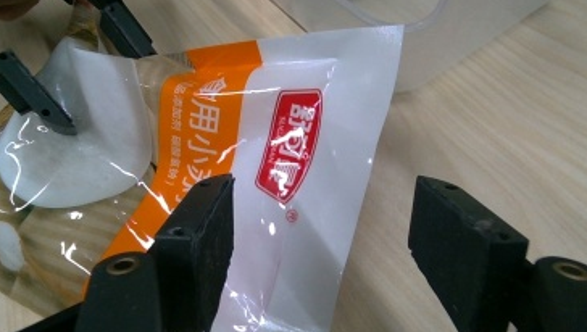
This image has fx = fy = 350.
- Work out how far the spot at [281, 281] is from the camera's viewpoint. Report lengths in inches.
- ~5.6 in.
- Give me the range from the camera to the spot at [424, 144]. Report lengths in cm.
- ~17.1 cm.
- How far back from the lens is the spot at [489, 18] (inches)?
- ~6.8 in.
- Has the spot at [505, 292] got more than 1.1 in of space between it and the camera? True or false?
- True.
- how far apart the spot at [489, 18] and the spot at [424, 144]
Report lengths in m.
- ~0.070 m.
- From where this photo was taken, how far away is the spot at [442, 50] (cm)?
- ~16.7 cm.
